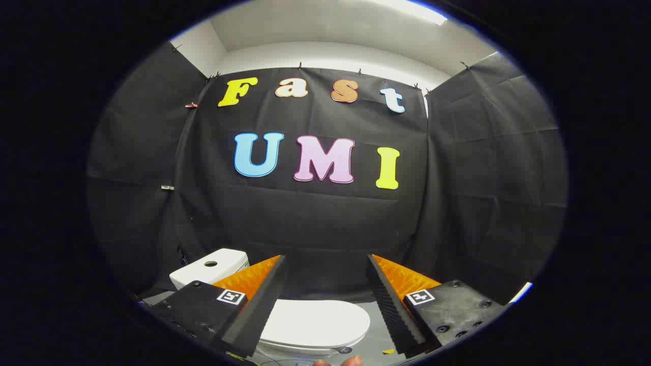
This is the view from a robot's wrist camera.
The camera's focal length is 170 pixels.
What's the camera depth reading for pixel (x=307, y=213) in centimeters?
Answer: Looks like 94.1 cm.
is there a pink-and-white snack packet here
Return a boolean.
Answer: False
